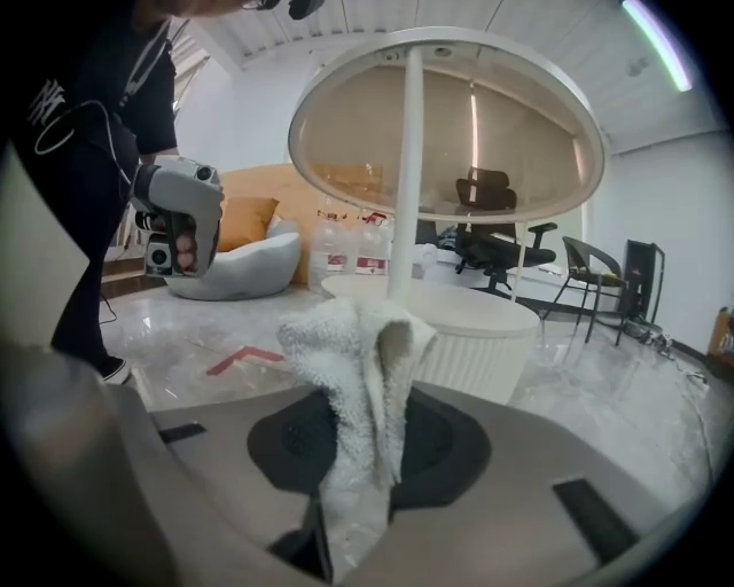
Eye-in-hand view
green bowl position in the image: not in this picture
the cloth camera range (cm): 9
